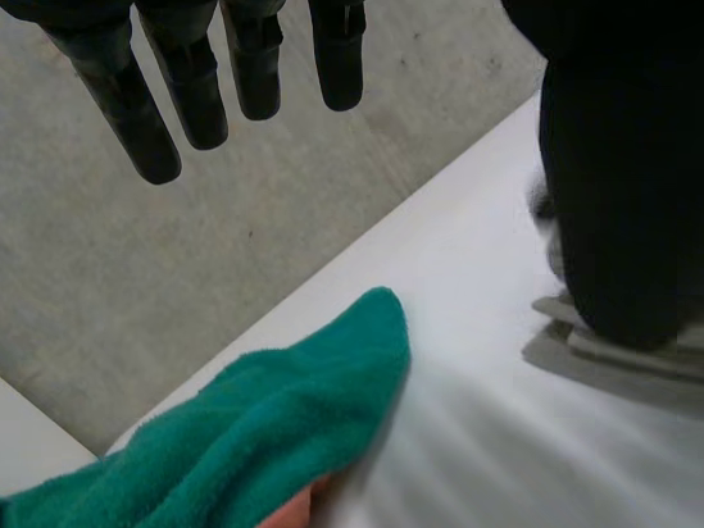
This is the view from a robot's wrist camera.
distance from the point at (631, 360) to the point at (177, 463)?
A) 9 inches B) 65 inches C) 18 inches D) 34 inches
A
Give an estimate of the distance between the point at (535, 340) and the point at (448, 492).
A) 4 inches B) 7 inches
A
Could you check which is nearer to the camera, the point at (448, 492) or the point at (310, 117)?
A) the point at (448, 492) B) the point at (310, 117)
A
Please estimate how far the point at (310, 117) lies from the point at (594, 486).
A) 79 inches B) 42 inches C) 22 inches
C
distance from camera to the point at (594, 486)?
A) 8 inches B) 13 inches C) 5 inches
A
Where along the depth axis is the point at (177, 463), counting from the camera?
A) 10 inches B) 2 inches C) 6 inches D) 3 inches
A
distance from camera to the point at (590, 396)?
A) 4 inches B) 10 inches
B
